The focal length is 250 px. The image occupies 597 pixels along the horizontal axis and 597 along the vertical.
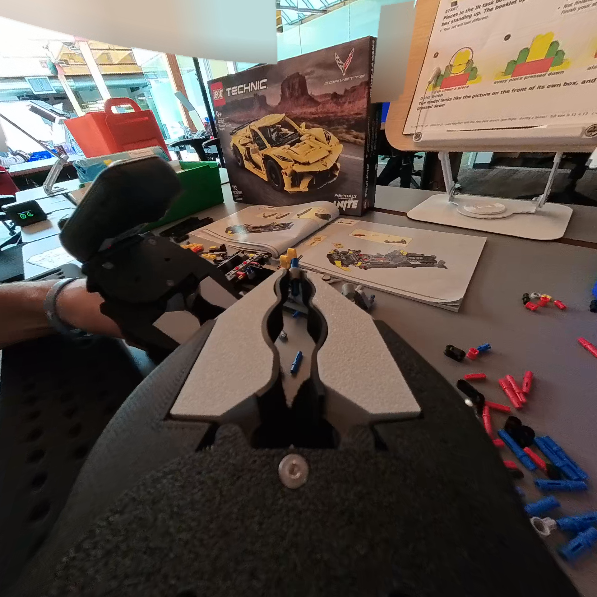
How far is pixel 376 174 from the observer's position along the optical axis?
0.51 metres

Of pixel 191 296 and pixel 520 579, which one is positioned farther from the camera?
pixel 191 296

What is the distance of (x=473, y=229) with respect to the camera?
0.41m

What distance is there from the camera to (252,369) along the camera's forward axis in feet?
0.25

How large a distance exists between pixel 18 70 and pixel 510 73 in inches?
253.35

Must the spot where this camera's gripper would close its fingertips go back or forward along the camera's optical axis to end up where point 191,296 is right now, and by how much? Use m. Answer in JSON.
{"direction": "forward", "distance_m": 0.077}

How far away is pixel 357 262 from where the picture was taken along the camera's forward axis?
367mm

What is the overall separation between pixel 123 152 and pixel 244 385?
5.262ft

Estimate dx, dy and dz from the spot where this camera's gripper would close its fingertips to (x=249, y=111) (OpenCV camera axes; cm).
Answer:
(-10.4, -38.3, 38.1)

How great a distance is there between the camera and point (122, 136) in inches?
47.08

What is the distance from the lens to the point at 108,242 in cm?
17.6

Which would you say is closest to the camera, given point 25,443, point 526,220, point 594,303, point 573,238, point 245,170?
point 25,443

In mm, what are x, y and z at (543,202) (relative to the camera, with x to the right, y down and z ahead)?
(400, -156, 409)

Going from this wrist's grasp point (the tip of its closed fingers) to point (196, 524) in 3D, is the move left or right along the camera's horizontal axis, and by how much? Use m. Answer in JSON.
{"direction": "left", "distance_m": 0.017}

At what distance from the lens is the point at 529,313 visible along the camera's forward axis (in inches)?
9.97

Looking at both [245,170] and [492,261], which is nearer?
[492,261]

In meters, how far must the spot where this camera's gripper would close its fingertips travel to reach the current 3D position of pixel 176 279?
0.11

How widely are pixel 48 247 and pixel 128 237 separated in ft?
1.92

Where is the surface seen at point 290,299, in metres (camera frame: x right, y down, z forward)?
(-0.009, 0.001, 0.299)

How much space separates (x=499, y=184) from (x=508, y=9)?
9.637 feet

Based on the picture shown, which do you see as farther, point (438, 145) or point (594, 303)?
point (438, 145)

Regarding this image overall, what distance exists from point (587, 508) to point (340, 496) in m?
0.19

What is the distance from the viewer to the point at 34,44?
3.81 metres

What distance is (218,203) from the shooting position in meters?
0.71

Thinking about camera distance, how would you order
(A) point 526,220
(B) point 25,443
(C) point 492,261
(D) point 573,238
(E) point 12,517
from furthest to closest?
(A) point 526,220 → (D) point 573,238 → (C) point 492,261 → (B) point 25,443 → (E) point 12,517

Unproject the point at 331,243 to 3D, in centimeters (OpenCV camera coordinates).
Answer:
(5.5, -9.2, 42.1)

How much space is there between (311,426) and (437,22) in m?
0.56
